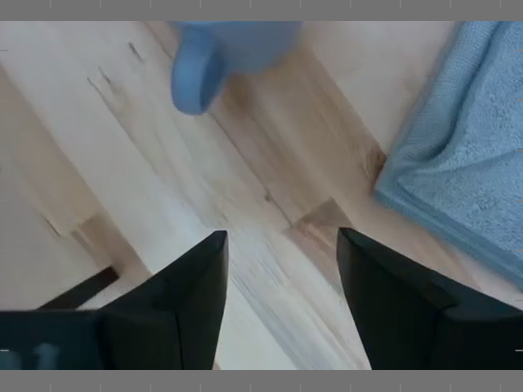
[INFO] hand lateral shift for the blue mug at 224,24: 2 cm left
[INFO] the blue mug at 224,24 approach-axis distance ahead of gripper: 4 cm
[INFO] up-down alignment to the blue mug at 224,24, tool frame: 7 cm up
